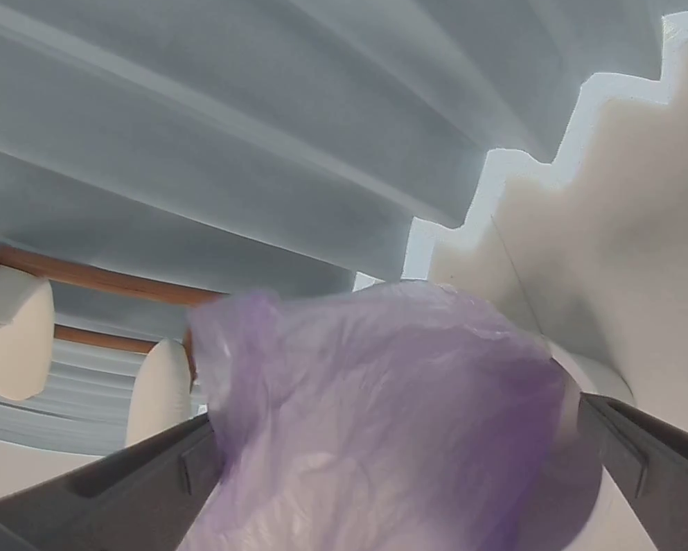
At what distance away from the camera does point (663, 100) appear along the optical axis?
0.354 meters

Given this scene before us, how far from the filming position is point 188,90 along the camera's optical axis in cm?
34.9

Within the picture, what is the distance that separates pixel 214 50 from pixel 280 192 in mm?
243

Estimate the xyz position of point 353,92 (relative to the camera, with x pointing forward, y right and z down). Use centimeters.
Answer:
(42.5, 0.6, -23.2)

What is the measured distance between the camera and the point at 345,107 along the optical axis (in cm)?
42.9

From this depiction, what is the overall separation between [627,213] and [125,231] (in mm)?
779

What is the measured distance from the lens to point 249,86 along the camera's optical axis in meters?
0.369

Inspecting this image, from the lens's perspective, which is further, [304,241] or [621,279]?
[304,241]

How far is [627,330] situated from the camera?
0.375m

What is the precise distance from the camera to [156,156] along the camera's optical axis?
452 mm

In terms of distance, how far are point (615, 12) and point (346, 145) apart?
40.1 cm

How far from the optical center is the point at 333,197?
596 millimetres

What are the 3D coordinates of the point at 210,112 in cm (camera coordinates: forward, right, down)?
(38.0, -15.7, -17.9)

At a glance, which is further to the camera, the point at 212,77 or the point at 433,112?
the point at 433,112

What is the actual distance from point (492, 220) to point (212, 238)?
0.492 meters

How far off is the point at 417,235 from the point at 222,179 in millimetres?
383

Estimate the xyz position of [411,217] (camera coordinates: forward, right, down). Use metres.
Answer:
(0.687, 0.130, -0.112)

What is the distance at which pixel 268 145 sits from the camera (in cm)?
48.2

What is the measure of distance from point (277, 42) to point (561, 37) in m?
0.380

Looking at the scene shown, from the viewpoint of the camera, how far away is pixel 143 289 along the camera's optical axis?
18.63 inches

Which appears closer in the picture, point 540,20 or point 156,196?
point 540,20
